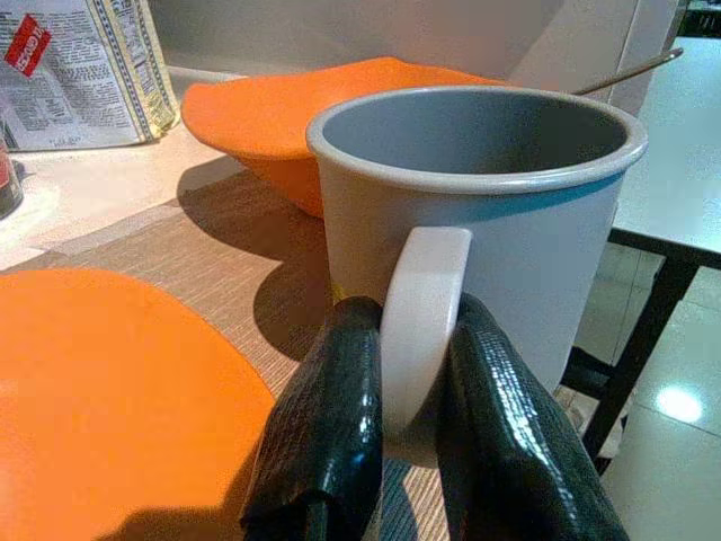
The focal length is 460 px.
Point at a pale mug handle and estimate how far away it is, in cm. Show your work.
Position in the image: (426, 282)
Edges: (398, 457), (435, 226)
Apparent span = √((435 − 398)² + (457 − 226)²) = 234 px
Physical span ≈ 4.6 cm
Depth = focal length × physical span ÷ apparent span = 460 × 4.6 ÷ 234 = 9.0 cm
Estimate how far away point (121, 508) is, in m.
0.111
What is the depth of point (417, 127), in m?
0.164
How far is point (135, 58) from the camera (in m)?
0.348
